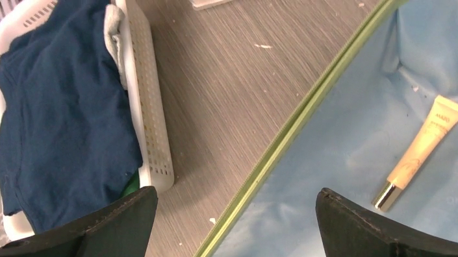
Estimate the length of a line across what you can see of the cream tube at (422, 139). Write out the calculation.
Physical size ≈ 12.4 cm
Endpoints: (372, 202), (454, 102)
Size in the image = √((454 − 372)² + (202 − 102)²) = 129 px
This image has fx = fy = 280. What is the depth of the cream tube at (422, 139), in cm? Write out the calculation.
Depth = focal length × physical size ÷ size in the image = 280 × 12.4 ÷ 129 = 26.9 cm
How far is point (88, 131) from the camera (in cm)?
32.3
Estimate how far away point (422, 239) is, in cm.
7.8
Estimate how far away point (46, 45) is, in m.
0.363
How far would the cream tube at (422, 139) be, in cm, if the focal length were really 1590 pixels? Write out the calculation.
Depth = focal length × physical size ÷ size in the image = 1590 × 12.4 ÷ 129 = 152.8 cm
